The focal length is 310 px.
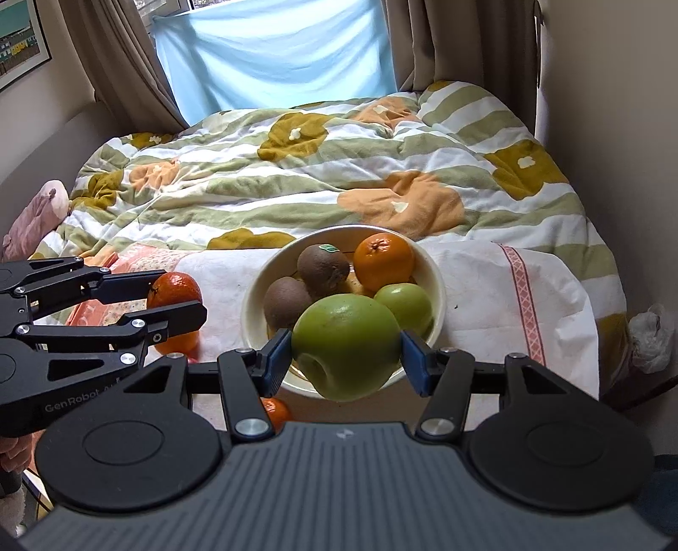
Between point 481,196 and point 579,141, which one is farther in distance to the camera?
point 579,141

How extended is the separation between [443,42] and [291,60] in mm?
714

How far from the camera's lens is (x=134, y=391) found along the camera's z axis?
6.1 centimetres

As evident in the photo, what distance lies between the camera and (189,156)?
3.306 ft

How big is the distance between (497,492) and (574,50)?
1.165m

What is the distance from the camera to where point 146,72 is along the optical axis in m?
1.096

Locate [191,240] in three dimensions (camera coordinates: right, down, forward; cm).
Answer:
(-39.3, -5.0, 75.4)

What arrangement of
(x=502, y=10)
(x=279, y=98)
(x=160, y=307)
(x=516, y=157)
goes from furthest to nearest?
(x=279, y=98) → (x=502, y=10) → (x=516, y=157) → (x=160, y=307)

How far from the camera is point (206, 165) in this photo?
96.2 centimetres

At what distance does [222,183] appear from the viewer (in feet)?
2.778

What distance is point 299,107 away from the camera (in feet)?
3.773

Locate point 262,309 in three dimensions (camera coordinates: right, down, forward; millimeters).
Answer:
(-83, 51, 316)

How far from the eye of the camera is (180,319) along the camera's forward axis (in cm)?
15.0

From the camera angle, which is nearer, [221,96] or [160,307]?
[160,307]

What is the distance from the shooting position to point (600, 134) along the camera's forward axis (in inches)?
25.11

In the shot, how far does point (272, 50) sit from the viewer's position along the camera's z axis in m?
1.196

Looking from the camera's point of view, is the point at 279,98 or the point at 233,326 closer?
the point at 233,326

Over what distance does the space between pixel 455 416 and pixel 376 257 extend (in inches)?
9.26

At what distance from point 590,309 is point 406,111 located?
0.965 meters

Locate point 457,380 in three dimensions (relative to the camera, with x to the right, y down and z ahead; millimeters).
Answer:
(31, 33, 78)

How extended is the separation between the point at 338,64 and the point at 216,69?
608mm

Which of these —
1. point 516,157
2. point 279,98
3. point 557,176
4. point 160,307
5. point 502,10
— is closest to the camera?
point 160,307

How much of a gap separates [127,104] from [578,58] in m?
1.945
